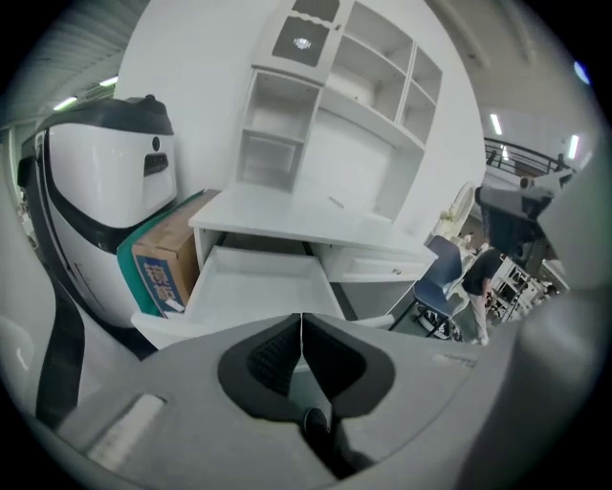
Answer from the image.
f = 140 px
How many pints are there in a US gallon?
There are 8 US pints in a US gallon.
How far is the surface at <426, 241> located from the point seen at <286, 212> in cm? Digits only.
196.2
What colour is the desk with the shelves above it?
White
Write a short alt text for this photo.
A fisheye view from a robot gripper facing a white desk with shelves and an open drawer.
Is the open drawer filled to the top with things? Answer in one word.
No
